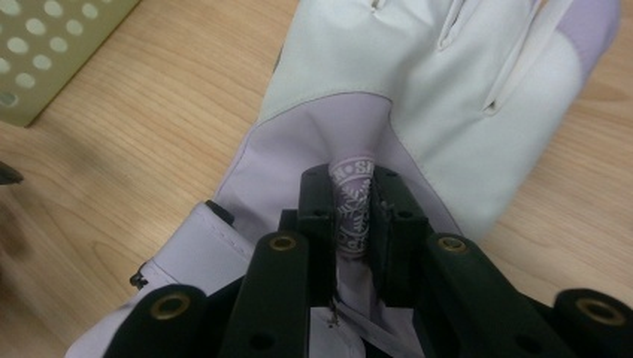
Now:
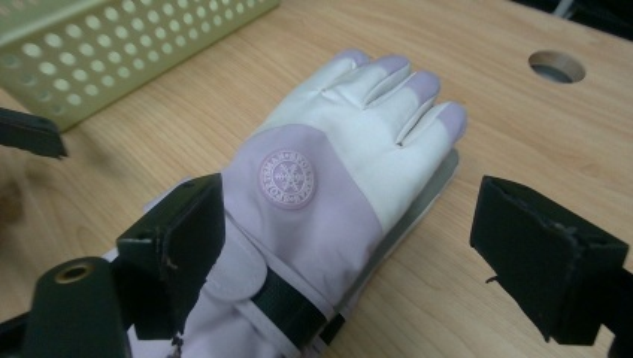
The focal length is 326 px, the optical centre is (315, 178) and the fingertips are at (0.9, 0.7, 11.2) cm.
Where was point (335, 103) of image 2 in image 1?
[399, 33]
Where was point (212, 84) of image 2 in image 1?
[193, 18]
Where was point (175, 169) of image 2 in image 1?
[183, 148]
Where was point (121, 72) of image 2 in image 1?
[71, 28]
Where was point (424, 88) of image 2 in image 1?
out of view
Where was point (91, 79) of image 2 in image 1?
[36, 48]
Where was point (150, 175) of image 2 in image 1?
[156, 162]
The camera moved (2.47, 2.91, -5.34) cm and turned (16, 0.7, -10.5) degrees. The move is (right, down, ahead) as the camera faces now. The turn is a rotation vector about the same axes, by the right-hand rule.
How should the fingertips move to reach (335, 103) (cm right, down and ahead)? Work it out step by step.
Match in image 1: (399, 33)
Lens distortion: small
With the camera's turn undone = (399, 33) rotated by (-16, -0.7, 10.5) degrees = (404, 148)
Parallax in x = 404 − 335 = 69 px
Pixels from centre = 404 − 315 = 89 px
Depth = (focal length × move right − pixels from centre × move ahead) / parallax = (326 × 2.47 − 89 × (-5.34)) / 69 = (805.22 − (-475.26)) / 69 = 1280.48 / 69 = 18.6 cm
Right of the camera = (x − centre x) × depth / focal length = (335 − 315) × 18.6 / 326 = 1.1 cm
Down from the camera = (y − centre y) × depth / focal length = (103 − 178) × 18.6 / 326 = -4.3 cm
Offset = (right, down, depth) − fingertips = (1.1, -4.3, 18.6) − (0.9, 0.7, 11.2) = (0.2, -5.0, 7.4) cm
Between the fingers? no
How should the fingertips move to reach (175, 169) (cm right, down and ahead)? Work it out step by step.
Match in image 1: (183, 148)
Lens distortion: small
With the camera's turn undone = (183, 148) rotated by (-16, -0.7, 10.5) degrees = (177, 215)
Parallax in y = 215 − 169 = 46 px
Pixels from centre = 215 − 178 = 37 px
Depth = (focal length × move down − pixels from centre × move ahead) / parallax = (326 × 2.91 − 37 × (-5.34)) / 46 = (948.66 − (-197.58)) / 46 = 1146.24 / 46 = 24.9 cm
Right of the camera = (x − centre x) × depth / focal length = (175 − 315) × 24.9 / 326 = -10.7 cm
Down from the camera = (y − centre y) × depth / focal length = (169 − 178) × 24.9 / 326 = -0.7 cm
Offset = (right, down, depth) − fingertips = (-10.7, -0.7, 24.9) − (0.9, 0.7, 11.2) = (-11.6, -1.4, 13.7) cm
Between the fingers? no
